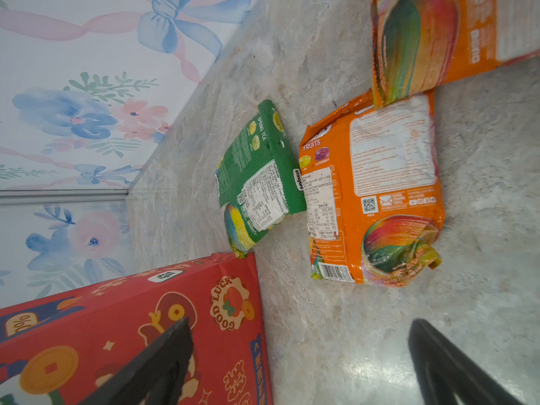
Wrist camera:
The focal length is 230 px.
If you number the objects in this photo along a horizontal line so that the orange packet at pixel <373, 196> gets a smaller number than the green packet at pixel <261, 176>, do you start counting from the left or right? right
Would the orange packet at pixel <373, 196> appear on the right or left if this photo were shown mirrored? left
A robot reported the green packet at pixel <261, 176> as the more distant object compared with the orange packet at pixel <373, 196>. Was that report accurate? yes
